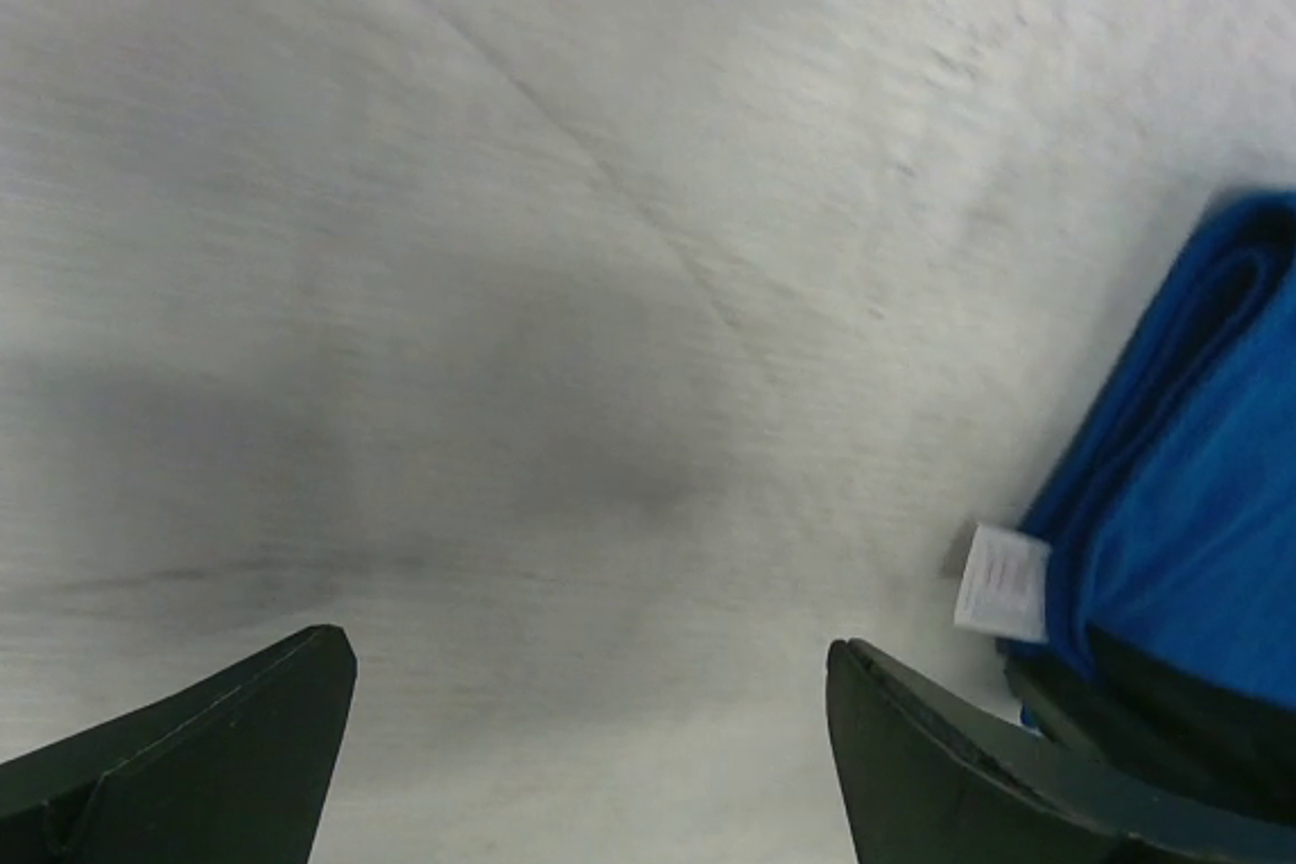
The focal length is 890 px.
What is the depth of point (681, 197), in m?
0.145
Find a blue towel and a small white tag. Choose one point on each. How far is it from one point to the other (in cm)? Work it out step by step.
Blue towel: pixel (1190, 510), depth ≈ 22.6 cm
Small white tag: pixel (1005, 582), depth ≈ 22.0 cm
Gap in the image plane ≈ 5.4 cm
Depth gap = 22.6 - 22.0 = 0.6 cm
Straight-line distance = √(gap in the image plane² + depth gap²) = √(5.4² + 0.6²) = 5.4 cm
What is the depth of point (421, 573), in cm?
16.5
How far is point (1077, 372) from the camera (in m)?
0.202
